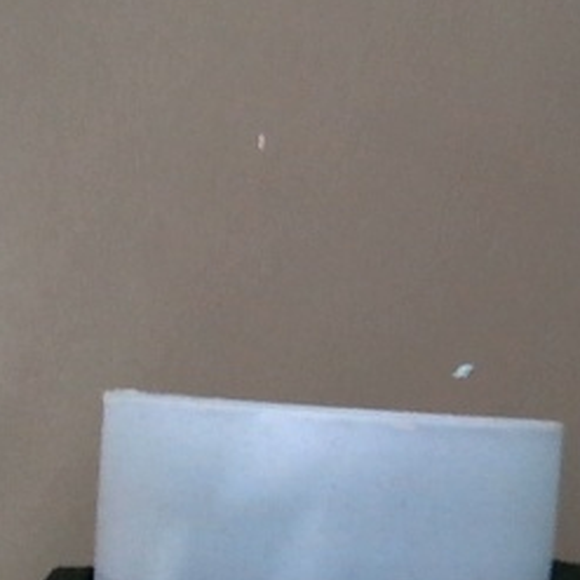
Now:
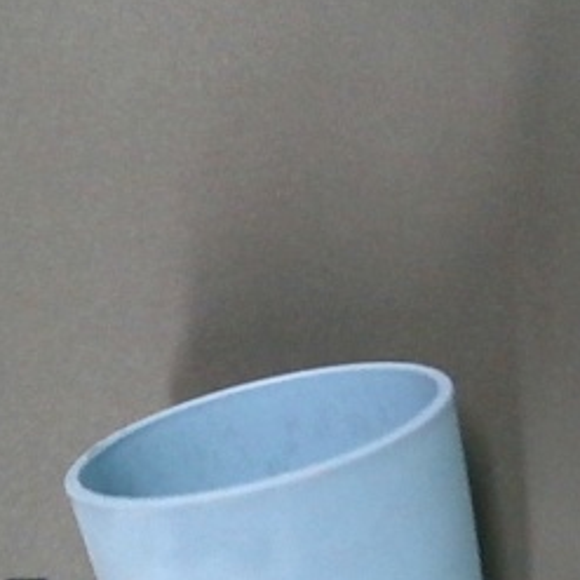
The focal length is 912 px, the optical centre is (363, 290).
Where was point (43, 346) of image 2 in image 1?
[93, 410]
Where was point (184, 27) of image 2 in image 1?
[208, 298]
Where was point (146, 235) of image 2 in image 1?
[157, 382]
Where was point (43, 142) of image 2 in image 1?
[125, 323]
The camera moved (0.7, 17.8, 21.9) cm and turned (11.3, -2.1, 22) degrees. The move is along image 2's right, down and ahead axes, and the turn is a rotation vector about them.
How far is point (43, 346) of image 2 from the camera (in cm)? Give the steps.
In image 1: (93, 410)
Lens distortion: small
Corrected for the turn = (93, 410) rotated by (-11.3, 2.1, -22) degrees = (217, 687)
Parallax in y = 687 - 346 = 341 px
Pixels from centre = 687 - 290 = 397 px
Depth = (focal length · move down - pixels from centre · move ahead) / parallax = (912 · 17.8 - 397 · 21.9) / 341 = (16233.6 - 8694.3) / 341 = 7539.3 / 341 = 22.1 cm
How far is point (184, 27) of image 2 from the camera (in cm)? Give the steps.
In image 1: (208, 298)
Lens distortion: small
Corrected for the turn = (208, 298) rotated by (-11.3, 2.1, -22) degrees = (287, 529)
Parallax in y = 529 - 27 = 502 px
Pixels from centre = 529 - 290 = 239 px
Depth = (focal length · move down - pixels from centre · move ahead) / parallax = (912 · 17.8 - 239 · 21.9) / 502 = (16233.6 - 5234.1) / 502 = 10999.5 / 502 = 21.9 cm
